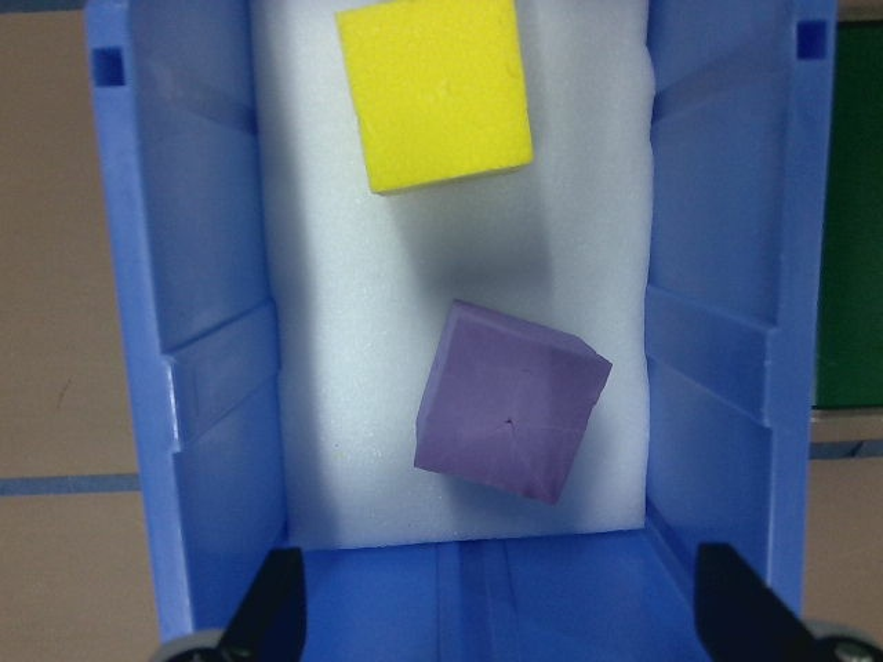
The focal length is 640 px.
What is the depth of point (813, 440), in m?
0.34
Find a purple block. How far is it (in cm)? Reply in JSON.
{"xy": [508, 419], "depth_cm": 24.0}
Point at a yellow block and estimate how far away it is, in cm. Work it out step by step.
Position in the image: (438, 91)
Edges: (353, 104), (522, 71)
Apparent span = sqrt((522 - 353)**2 + (104 - 71)**2) = 172 px
True span ~ 5.9 cm
Distance from the camera = focal length * true span / apparent span = 640 * 5.9 / 172 = 22.0 cm
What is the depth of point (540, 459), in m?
0.24
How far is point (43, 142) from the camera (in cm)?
30.8
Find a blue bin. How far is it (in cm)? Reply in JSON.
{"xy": [192, 345], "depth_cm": 20.7}
